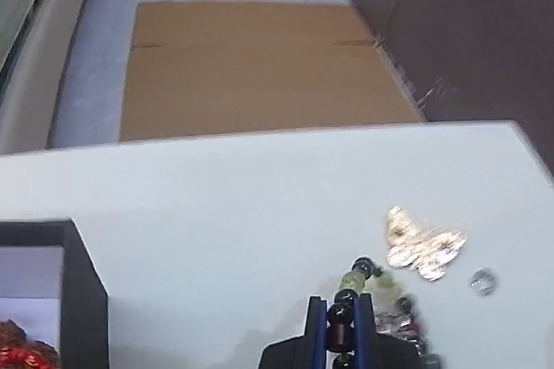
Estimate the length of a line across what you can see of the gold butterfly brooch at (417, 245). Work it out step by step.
Real span ~ 3.7 cm
Edges: (386, 232), (452, 260)
Span in pixels = sqrt((452 - 386)**2 + (260 - 232)**2) = 72 px
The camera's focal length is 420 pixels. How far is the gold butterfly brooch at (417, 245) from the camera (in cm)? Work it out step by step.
Depth = focal length * real span / span in pixels = 420 * 3.7 / 72 = 21.6 cm
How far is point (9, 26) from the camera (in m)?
0.376
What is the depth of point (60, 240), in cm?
11.1
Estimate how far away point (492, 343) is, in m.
0.187
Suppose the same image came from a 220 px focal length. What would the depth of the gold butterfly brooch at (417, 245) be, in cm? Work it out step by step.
Depth = focal length * real span / span in pixels = 220 * 3.7 / 72 = 11.3 cm
